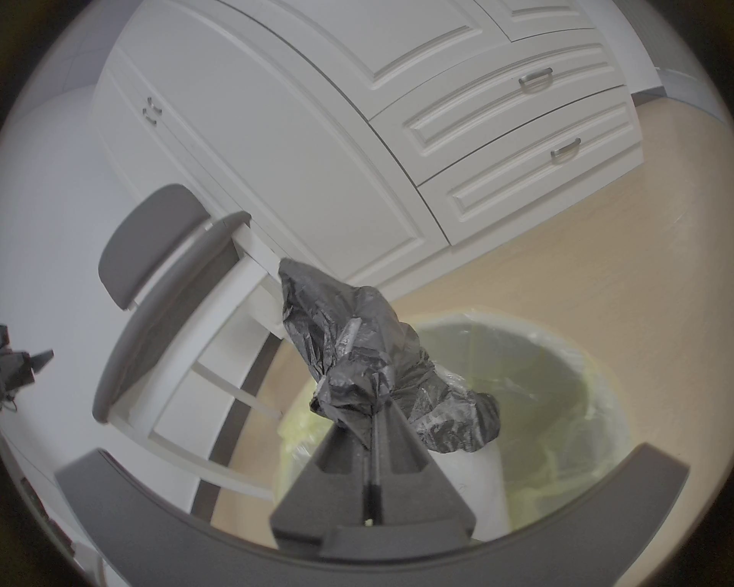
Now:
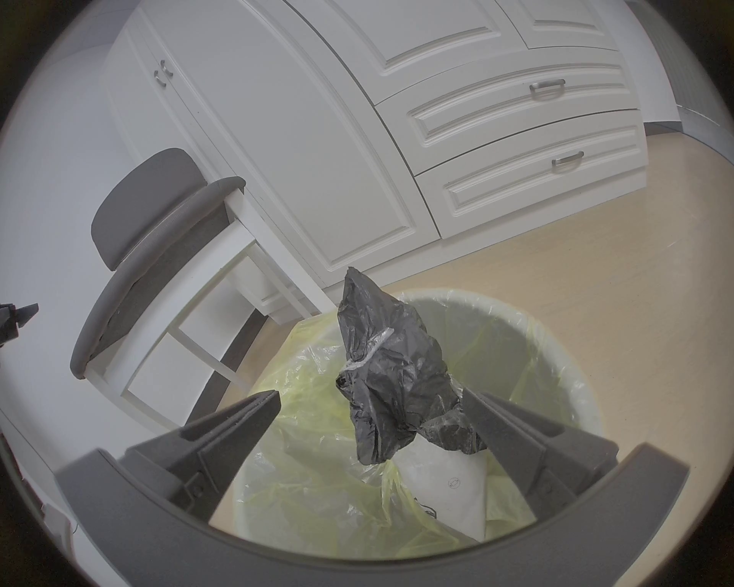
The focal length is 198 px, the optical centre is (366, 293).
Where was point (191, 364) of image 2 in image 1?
[211, 395]
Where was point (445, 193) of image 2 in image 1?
[450, 199]
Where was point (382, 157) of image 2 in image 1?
[382, 171]
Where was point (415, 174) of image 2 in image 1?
[418, 185]
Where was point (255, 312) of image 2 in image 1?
[270, 336]
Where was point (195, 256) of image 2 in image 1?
[208, 295]
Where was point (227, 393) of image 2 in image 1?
[249, 418]
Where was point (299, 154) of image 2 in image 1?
[299, 178]
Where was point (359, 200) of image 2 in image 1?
[364, 217]
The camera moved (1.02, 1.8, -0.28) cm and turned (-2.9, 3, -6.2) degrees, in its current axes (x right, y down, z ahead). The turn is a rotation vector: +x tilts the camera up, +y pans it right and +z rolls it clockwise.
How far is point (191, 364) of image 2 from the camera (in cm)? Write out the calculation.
Match in image 1: (211, 395)
Lens distortion: too large to triangulate
Depth ≈ 64.6 cm
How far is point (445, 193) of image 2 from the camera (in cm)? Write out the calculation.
Match in image 1: (450, 199)
Lens distortion: too large to triangulate
Depth ≈ 42.9 cm
